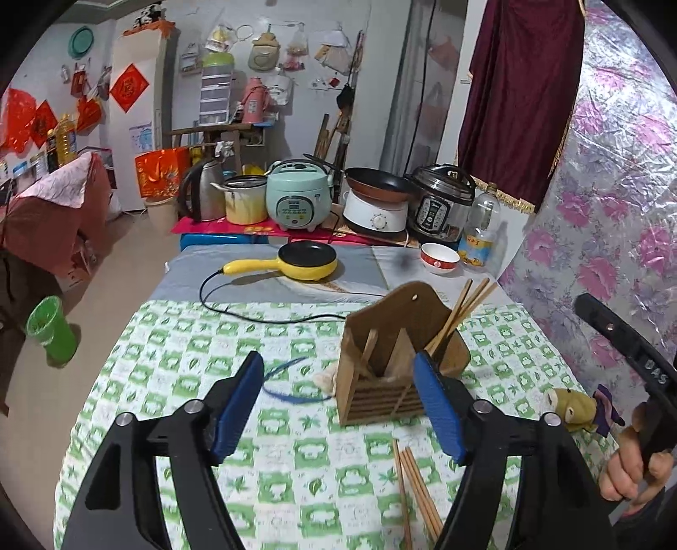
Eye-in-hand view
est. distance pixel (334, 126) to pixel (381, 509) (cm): 236
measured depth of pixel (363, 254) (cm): 76
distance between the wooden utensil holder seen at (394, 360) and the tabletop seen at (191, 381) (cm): 30
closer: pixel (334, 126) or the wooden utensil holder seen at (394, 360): wooden utensil holder seen at (394, 360)
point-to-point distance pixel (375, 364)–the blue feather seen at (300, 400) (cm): 12
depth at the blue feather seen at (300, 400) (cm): 34
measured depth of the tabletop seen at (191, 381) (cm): 33
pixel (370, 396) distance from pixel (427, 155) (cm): 233
